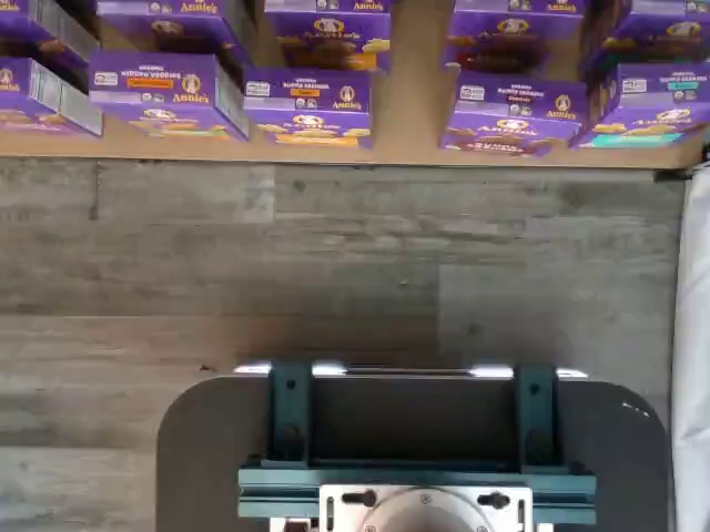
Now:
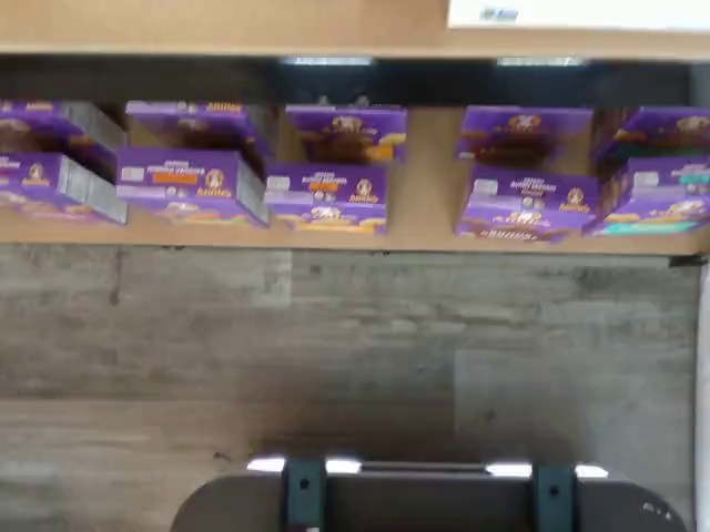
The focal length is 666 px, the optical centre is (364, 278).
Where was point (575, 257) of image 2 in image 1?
[561, 171]
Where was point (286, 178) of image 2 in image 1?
[266, 84]
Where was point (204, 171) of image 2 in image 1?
[180, 75]
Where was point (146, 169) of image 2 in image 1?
[120, 73]
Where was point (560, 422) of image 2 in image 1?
[541, 335]
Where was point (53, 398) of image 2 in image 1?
[37, 314]
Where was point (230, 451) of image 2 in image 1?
[217, 364]
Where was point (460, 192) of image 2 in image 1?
[447, 100]
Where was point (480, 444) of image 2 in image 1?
[463, 357]
